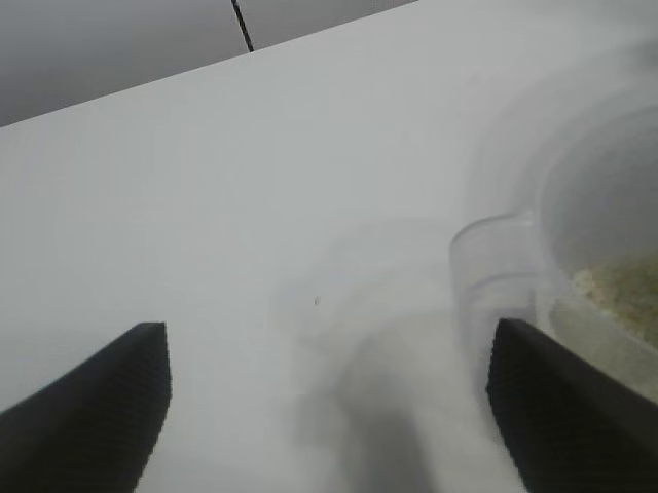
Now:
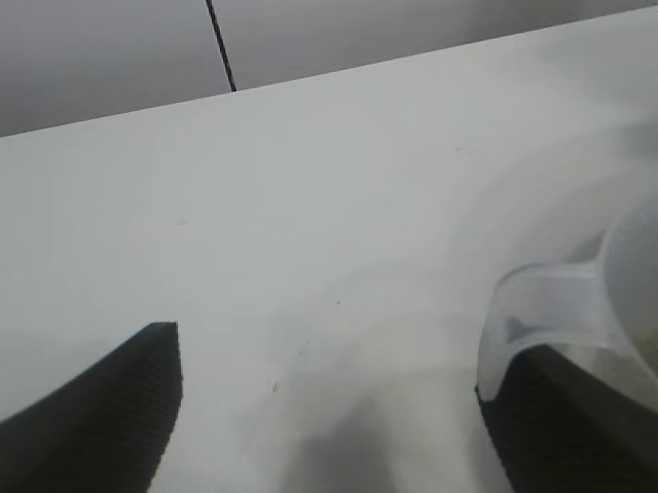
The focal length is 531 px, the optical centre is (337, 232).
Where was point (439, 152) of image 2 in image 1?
[451, 88]
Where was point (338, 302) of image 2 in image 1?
[364, 230]
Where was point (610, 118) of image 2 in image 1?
[618, 39]
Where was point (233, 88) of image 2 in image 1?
[251, 48]
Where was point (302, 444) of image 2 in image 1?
[341, 349]
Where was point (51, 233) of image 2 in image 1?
[98, 194]
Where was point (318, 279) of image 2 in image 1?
[344, 212]
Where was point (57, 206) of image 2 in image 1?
[100, 170]
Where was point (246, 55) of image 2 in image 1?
[259, 16]
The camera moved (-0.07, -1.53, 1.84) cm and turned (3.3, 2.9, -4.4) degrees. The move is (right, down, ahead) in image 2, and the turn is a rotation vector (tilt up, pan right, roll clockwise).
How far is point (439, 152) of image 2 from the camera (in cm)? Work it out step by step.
Same point in image 1: (451, 88)
Lens distortion: small
With the camera's turn undone = (451, 88) rotated by (-3.3, -2.9, 4.4) degrees = (431, 129)
Shift in y = 129 - 152 = -23 px
Pixels from centre = 129 - 232 = -103 px
Depth = (focal length · move down - pixels from centre · move ahead) / shift = (531 · (-1.53) - (-103) · 1.84) / (-23) = (-812.43 - (-189.52)) / (-23) = -622.91 / (-23) = 27.1 cm
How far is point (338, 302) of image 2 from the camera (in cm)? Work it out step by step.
Same point in image 1: (364, 230)
Lens distortion: small
With the camera's turn undone = (364, 230) rotated by (-3.3, -2.9, 4.4) degrees = (336, 262)
Shift in y = 262 - 302 = -40 px
Pixels from centre = 262 - 232 = 30 px
Depth = (focal length · move down - pixels from centre · move ahead) / shift = (531 · (-1.53) - 30 · 1.84) / (-40) = (-812.43 - 55.2) / (-40) = -867.63 / (-40) = 21.7 cm
